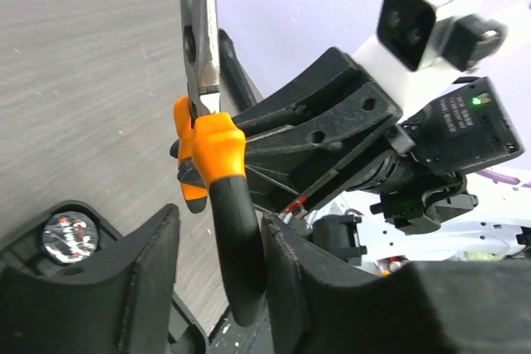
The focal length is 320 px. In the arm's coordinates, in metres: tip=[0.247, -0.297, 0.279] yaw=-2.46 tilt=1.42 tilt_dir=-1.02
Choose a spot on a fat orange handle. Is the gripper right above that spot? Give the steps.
Fat orange handle: at (217, 147)
Spot straight below the gripper: (57, 291)
Gap right in the image ≈ -0.022 m, after correcting for the viewing angle (in raw pixels, the point is right of the landing spot)
Gap up in the image ≈ 0.016 m
Image right, in the arm's axes = (cos(yaw), sin(yaw)) = (cos(-2.46), sin(-2.46)) = (-0.777, -0.630)
Image up, in the arm's axes = (-sin(yaw), cos(yaw)) = (0.630, -0.777)
Move = gap right × image right + gap up × image up = -0.022 × (-0.777, -0.630) + 0.016 × (0.630, -0.777) = (0.027, 0.001) m
New position = tip + move = (0.247, -0.297) + (0.027, 0.001) = (0.274, -0.296) m
Distance to move = √(0.027² + 0.001²) = 0.027 m
Lined up (within 0.02 m)? 0.027 ≥ 0.02, so no
